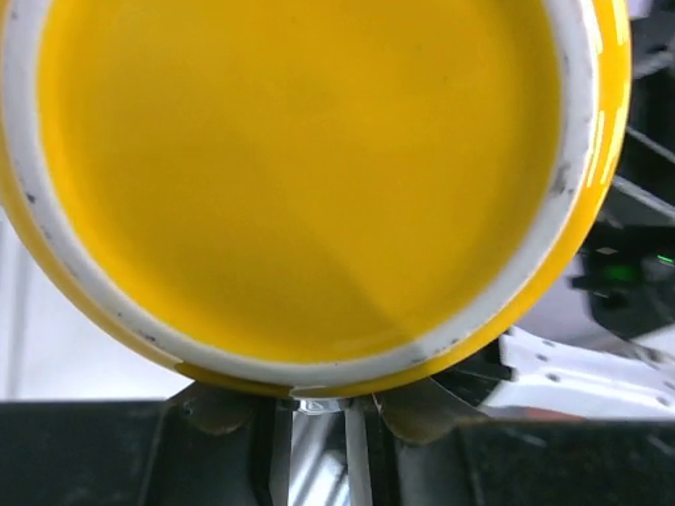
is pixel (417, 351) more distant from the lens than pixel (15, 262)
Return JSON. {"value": false}
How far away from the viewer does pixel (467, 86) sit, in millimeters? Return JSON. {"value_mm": 61}
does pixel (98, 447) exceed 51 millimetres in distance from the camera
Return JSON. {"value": false}
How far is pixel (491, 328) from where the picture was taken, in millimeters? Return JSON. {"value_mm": 74}
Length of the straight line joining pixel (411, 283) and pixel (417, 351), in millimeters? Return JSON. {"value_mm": 11}
